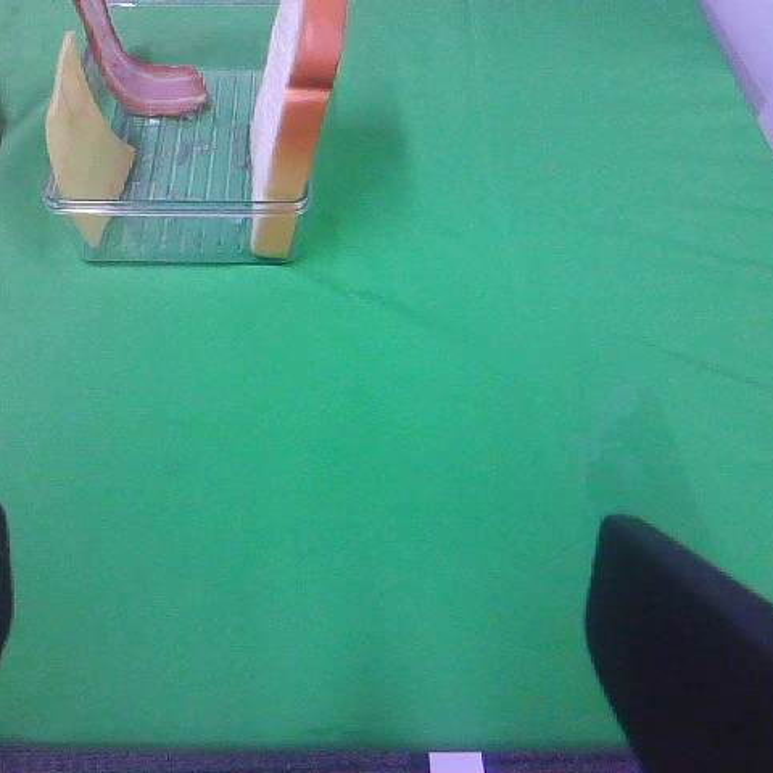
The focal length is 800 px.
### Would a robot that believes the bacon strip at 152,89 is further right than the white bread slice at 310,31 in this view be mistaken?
yes

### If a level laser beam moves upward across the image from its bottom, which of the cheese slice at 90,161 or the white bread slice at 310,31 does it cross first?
the cheese slice

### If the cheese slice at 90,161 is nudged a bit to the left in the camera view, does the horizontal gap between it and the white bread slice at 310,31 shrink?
no

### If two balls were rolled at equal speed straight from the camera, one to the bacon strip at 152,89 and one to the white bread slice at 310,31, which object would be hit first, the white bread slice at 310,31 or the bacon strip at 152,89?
the white bread slice

